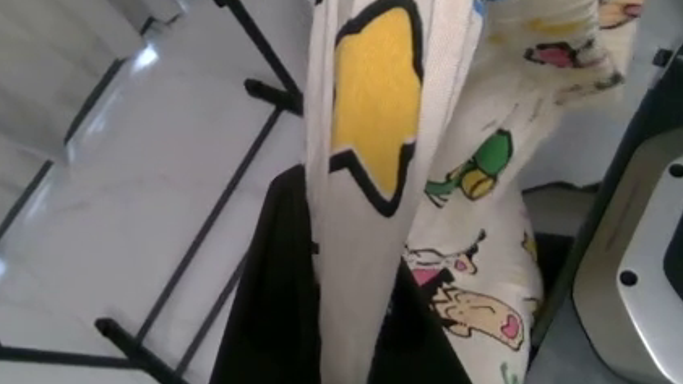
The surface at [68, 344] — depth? 128 cm
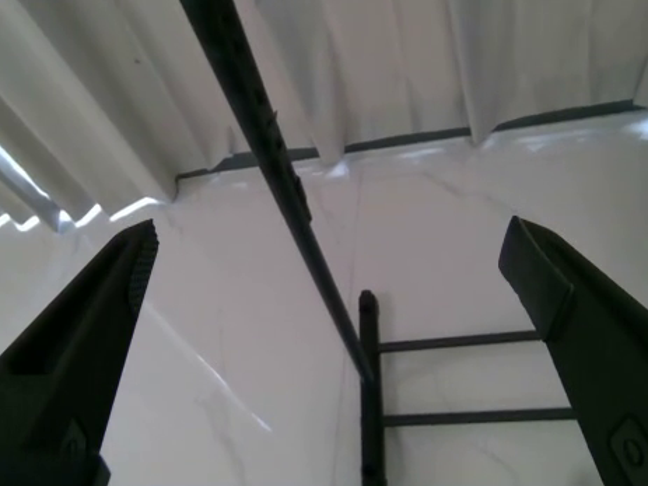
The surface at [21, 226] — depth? 148 cm
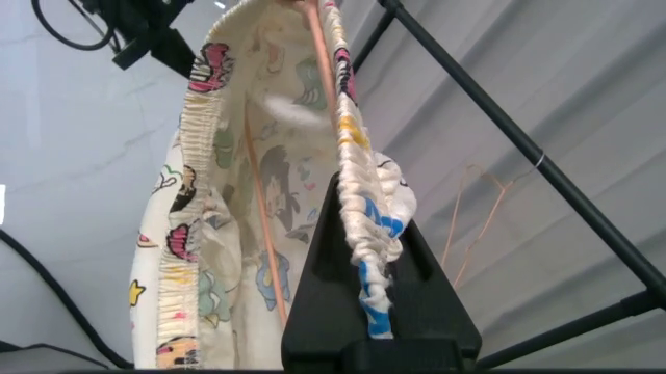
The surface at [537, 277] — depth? 116 cm
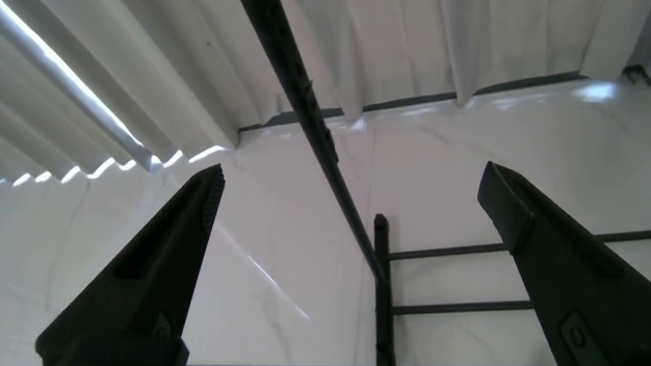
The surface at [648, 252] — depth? 72 cm
